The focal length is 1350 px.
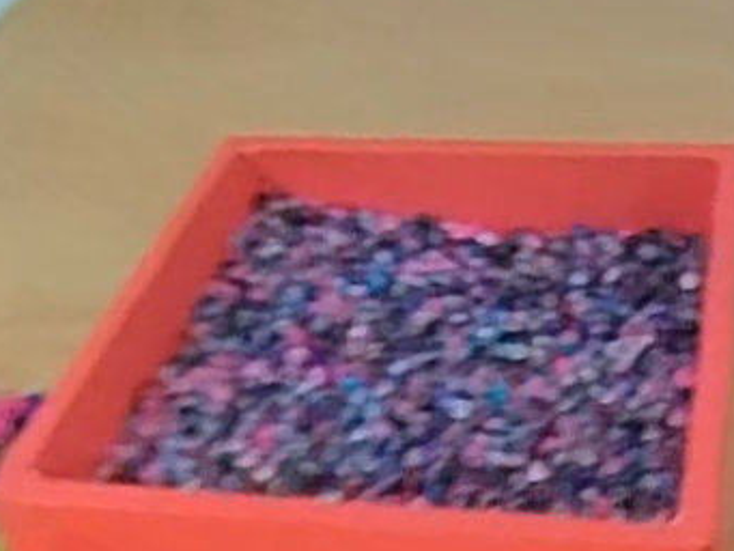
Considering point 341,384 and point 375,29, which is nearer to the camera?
point 341,384

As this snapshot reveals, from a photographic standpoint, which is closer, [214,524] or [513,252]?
[214,524]

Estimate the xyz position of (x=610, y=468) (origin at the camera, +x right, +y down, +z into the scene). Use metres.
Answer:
(0.087, 0.069, 0.473)

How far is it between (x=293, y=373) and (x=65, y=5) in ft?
1.368

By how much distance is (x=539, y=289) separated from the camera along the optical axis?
0.566m

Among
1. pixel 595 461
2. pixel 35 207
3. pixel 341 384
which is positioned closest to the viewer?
pixel 595 461

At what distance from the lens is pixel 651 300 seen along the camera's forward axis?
551mm

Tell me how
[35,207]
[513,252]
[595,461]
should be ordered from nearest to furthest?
[595,461] → [513,252] → [35,207]

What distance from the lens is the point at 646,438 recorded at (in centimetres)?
48.8

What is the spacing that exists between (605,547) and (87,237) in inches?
15.61

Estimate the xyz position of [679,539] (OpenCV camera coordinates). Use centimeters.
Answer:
(9.1, 7.7, 38.4)

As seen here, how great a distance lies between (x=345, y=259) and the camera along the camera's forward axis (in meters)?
0.589

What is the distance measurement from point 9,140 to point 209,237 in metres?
0.196

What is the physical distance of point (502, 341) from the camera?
0.547m

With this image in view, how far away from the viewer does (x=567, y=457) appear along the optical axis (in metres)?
0.478

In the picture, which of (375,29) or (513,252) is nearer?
(513,252)

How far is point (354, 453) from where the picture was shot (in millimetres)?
483

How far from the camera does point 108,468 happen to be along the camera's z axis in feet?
1.608

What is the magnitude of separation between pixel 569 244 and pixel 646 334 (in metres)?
0.065

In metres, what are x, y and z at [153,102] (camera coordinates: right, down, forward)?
(-0.122, -0.099, 0.790)

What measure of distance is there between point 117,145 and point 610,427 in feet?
1.230

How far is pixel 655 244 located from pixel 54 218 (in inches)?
12.84

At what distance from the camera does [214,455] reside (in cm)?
49.2
